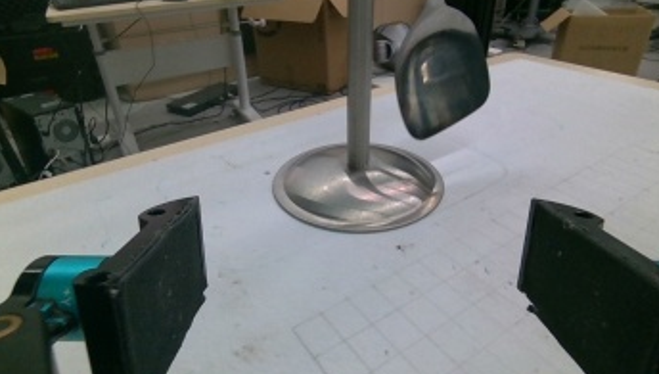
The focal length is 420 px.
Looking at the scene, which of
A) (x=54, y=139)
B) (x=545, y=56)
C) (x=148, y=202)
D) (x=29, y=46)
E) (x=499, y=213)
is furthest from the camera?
(x=545, y=56)

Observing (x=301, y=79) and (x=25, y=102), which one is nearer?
(x=25, y=102)

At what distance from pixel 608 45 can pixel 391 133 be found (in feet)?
8.249

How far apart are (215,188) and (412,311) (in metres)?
0.210

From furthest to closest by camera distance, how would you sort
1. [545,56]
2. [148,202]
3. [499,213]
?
[545,56] → [148,202] → [499,213]

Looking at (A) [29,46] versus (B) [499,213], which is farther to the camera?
(A) [29,46]

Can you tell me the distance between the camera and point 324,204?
33.8cm

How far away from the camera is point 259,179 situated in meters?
0.385

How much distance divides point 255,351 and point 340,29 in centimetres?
228.1

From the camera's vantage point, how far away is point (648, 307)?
0.065 meters

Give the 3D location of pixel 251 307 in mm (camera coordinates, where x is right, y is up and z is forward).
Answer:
(-48, -74, 252)

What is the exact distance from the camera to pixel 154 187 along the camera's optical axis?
1.246 feet

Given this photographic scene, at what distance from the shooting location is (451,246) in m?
0.297

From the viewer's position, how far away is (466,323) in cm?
23.8

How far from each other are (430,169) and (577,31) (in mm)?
2513

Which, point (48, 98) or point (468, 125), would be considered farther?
point (48, 98)

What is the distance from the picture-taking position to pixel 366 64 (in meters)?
0.315

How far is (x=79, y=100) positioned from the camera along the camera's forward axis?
2395 mm

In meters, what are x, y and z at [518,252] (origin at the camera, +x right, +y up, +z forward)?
(0.131, -0.045, 0.289)

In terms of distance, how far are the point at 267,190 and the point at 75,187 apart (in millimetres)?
184

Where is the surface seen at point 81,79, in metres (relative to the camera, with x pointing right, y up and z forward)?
(-1.391, 0.601, 2.314)

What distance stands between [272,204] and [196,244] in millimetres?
258

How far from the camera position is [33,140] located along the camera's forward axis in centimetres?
144.1
